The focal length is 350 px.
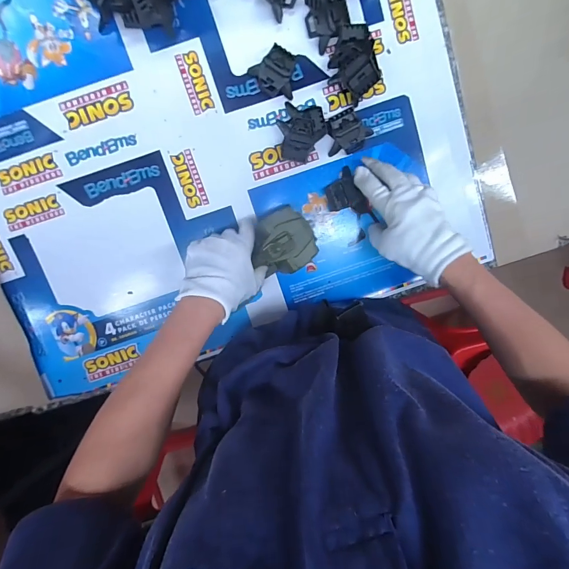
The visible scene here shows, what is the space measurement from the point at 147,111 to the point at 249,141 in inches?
5.63

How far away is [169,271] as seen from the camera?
507mm

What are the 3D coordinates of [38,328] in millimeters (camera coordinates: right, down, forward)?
(-368, 66, 516)

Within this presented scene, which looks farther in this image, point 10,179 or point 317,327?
point 10,179

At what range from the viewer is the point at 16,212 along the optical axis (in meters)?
0.486

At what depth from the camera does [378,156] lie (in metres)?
0.495

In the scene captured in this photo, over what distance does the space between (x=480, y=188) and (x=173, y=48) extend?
0.475 metres

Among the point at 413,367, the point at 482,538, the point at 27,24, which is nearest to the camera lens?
the point at 482,538

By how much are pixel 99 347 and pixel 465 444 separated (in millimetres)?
505

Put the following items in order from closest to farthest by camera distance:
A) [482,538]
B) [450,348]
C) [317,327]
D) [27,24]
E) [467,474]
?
[482,538] → [467,474] → [317,327] → [27,24] → [450,348]

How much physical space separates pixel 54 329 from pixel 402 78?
0.622 m

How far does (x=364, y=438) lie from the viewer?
0.667 ft

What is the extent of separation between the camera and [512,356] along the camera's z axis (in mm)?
361

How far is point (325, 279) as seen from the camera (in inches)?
20.73

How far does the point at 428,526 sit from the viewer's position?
6.09 inches

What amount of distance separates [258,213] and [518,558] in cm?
44.3

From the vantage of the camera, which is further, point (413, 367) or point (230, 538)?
point (413, 367)

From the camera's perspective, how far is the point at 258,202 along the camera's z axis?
19.74 inches

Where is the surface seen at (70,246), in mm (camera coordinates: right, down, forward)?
(-309, -55, 498)

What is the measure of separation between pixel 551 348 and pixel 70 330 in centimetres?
61.1

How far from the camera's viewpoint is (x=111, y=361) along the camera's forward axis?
0.528 metres

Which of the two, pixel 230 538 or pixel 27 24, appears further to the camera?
pixel 27 24

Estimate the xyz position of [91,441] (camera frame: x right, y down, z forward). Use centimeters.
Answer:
(-17.7, 14.4, 31.7)
